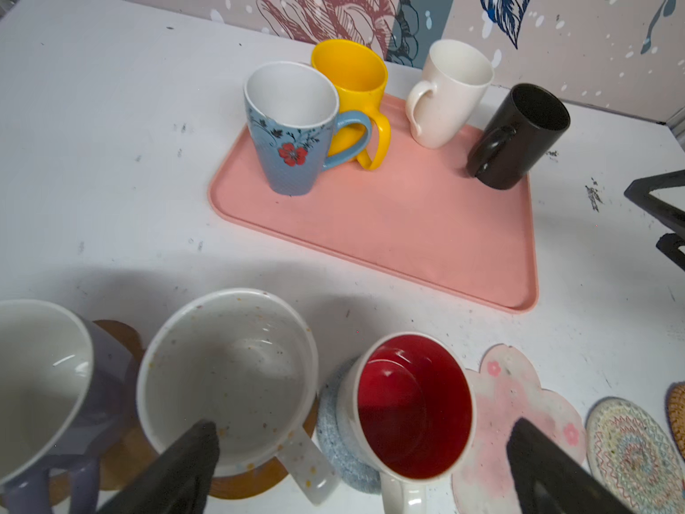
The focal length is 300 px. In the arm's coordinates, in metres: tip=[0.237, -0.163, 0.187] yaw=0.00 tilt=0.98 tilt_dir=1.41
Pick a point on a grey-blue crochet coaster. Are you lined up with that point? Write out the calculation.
Grey-blue crochet coaster: pixel (331, 434)
Where the gripper would land, going straight down: (308, 436)
Offset right in the image ≈ 0.020 m
Offset up in the image ≈ 0.000 m
Image right, in the arm's axes = (cos(yaw), sin(yaw)) = (cos(0.00), sin(0.00)) = (1.000, 0.000)
Image up, in the arm's axes = (-sin(yaw), cos(yaw)) = (0.000, 1.000)
Move = offset right × image right + offset up × image up = 0.020 × (1.000, 0.000) + 0.000 × (0.000, 1.000) = (0.020, 0.000) m
Goal = tip + move = (0.237, -0.163) + (0.020, 0.000) = (0.257, -0.163) m
Length of the move = √(0.020² + 0.000²) = 0.02000 m
Lined up (within 0.02 m)? 0.02000 ≥ 0.02, so no
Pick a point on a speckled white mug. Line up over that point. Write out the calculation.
Speckled white mug: pixel (230, 370)
Where the gripper would land, going straight down: (308, 436)
Offset right in the image ≈ -0.065 m
Offset up in the image ≈ 0.043 m
Image right, in the arm's axes = (cos(yaw), sin(yaw)) = (cos(0.00), sin(0.00)) = (1.000, 0.000)
Image up, in the arm's axes = (-sin(yaw), cos(yaw)) = (0.000, 1.000)
Move = offset right × image right + offset up × image up = -0.065 × (1.000, 0.000) + 0.043 × (0.000, 1.000) = (-0.065, 0.043) m
Goal = tip + move = (0.237, -0.163) + (-0.065, 0.043) = (0.172, -0.120) m
Length of the move = √((-0.065)² + 0.043²) = 0.078 m
Lined up before moving (within 0.02 m)? 0.078 ≥ 0.02, so no
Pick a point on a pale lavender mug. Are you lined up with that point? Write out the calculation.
Pale lavender mug: pixel (4, 394)
Where the gripper would land, going straight down: (308, 436)
Offset right in the image ≈ -0.198 m
Offset up in the image ≈ 0.023 m
Image right, in the arm's axes = (cos(yaw), sin(yaw)) = (cos(0.00), sin(0.00)) = (1.000, 0.000)
Image up, in the arm's axes = (-sin(yaw), cos(yaw)) = (0.000, 1.000)
Move = offset right × image right + offset up × image up = -0.198 × (1.000, 0.000) + 0.023 × (0.000, 1.000) = (-0.198, 0.023) m
Goal = tip + move = (0.237, -0.163) + (-0.198, 0.023) = (0.039, -0.140) m
Length of the move = √((-0.198)² + 0.023²) = 0.199 m
Lined up (within 0.02 m)? 0.199 ≥ 0.02, so no
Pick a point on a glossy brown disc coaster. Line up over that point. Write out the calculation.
Glossy brown disc coaster: pixel (248, 487)
Where the gripper would land, going straight down: (308, 436)
Offset right in the image ≈ -0.041 m
Offset up in the image ≈ -0.031 m
Image right, in the arm's axes = (cos(yaw), sin(yaw)) = (cos(0.00), sin(0.00)) = (1.000, 0.000)
Image up, in the arm's axes = (-sin(yaw), cos(yaw)) = (0.000, 1.000)
Move = offset right × image right + offset up × image up = -0.041 × (1.000, 0.000) + (-0.031) × (0.000, 1.000) = (-0.041, -0.031) m
Goal = tip + move = (0.237, -0.163) + (-0.041, -0.031) = (0.196, -0.194) m
Length of the move = √((-0.041)² + (-0.031)²) = 0.051 m
Lined up before moving (within 0.02 m)? 0.051 ≥ 0.02, so no
